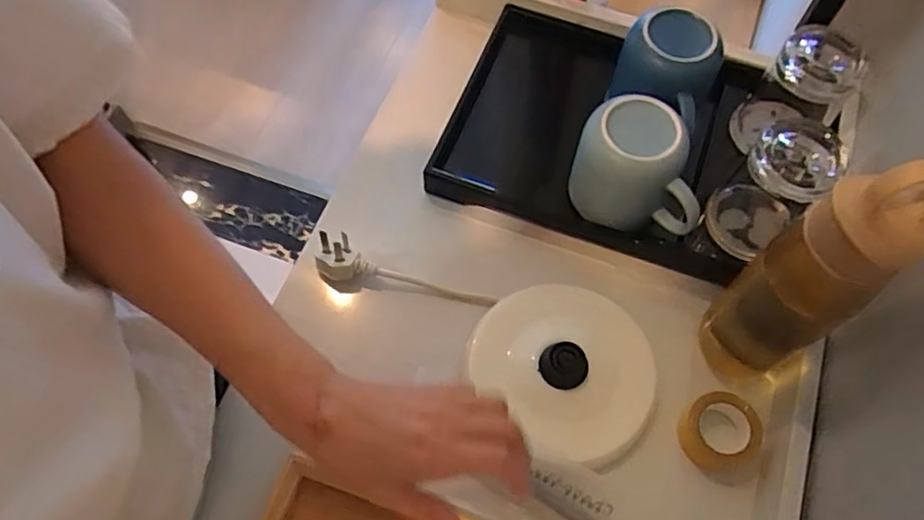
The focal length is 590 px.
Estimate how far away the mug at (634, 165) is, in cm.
48.4
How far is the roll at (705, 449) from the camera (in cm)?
44.7
